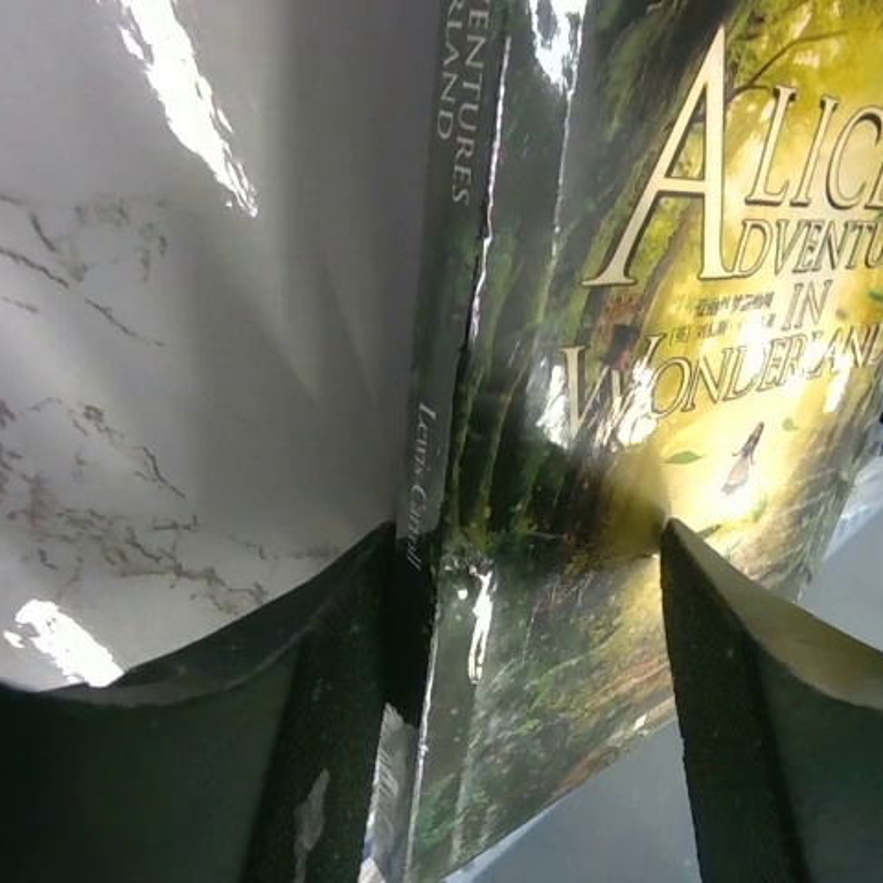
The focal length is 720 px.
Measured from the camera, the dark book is 10.7 cm away.
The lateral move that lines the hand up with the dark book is 2.5 cm to the right.
